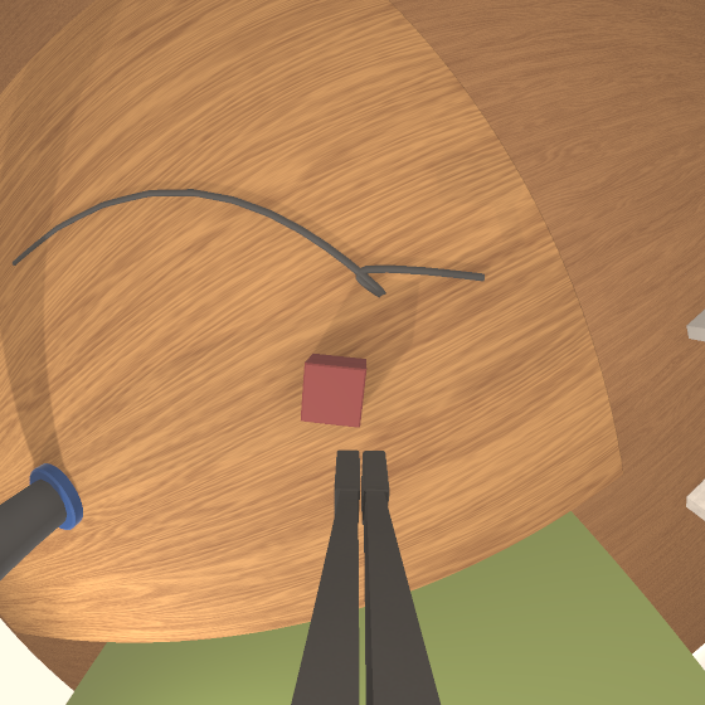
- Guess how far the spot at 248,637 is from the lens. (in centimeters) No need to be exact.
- 63 cm
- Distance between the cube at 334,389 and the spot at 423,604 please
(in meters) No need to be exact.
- 0.58 m
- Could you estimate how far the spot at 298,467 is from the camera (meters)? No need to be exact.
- 0.30 m
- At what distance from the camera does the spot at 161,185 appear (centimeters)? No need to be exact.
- 26 cm
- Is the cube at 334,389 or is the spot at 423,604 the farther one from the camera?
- the spot at 423,604
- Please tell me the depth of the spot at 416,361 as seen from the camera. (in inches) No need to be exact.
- 11 in
